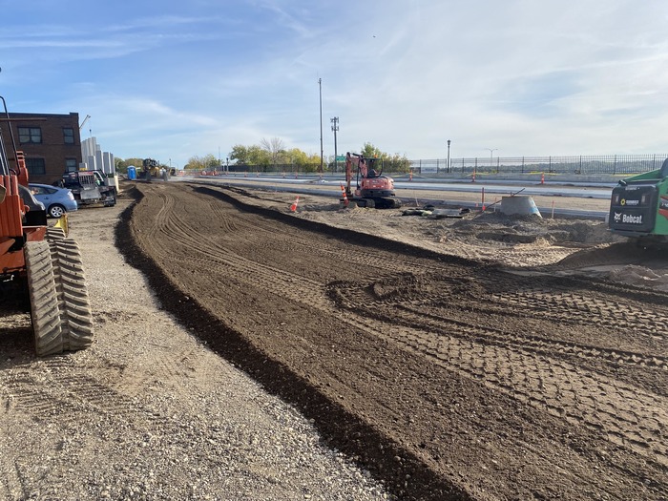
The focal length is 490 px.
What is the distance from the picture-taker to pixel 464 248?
1230cm

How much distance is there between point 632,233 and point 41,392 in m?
9.95

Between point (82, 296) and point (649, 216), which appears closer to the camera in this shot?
point (82, 296)

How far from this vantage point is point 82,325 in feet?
16.9

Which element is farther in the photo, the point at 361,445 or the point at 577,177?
the point at 577,177

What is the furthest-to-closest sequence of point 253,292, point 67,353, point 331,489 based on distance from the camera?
1. point 253,292
2. point 67,353
3. point 331,489

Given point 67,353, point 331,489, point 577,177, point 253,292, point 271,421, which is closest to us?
point 331,489

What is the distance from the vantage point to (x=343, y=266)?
10180 millimetres

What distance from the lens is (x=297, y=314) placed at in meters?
6.82

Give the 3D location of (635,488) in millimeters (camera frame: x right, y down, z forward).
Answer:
(1869, 1475, 3055)

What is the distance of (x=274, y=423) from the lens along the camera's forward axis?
3.89 metres

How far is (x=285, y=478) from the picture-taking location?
320 cm

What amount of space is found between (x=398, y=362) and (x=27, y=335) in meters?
4.38

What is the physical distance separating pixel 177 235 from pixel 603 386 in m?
13.1

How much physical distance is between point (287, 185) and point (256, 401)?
133ft

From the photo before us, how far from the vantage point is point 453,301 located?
7.34m

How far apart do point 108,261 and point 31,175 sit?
38884mm

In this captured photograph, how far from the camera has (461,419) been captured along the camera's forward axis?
3.88 metres

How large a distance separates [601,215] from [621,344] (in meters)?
12.9

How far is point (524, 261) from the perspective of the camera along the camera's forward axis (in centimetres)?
1041

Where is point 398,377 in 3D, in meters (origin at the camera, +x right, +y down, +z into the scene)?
(0.61, 1.21, 4.68)

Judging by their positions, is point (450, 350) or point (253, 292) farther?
point (253, 292)

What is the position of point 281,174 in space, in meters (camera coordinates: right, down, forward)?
(-8.11, -11.69, 75.31)
